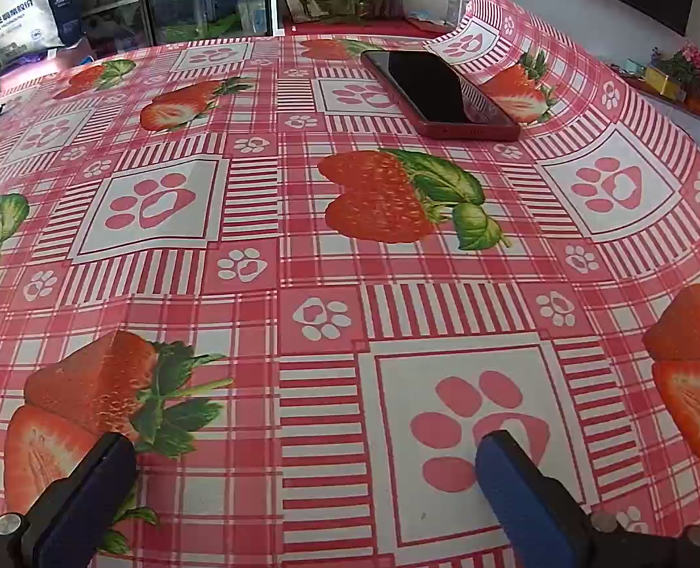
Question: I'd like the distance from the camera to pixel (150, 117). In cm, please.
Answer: about 24.8 centimeters

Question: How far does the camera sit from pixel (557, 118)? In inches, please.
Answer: about 9.8 inches

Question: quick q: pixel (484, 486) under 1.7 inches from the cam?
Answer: no

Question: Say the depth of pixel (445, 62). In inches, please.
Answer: about 12.9 inches

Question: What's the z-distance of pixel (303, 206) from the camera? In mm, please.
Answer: about 185 millimeters

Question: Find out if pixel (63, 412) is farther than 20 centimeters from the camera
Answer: no

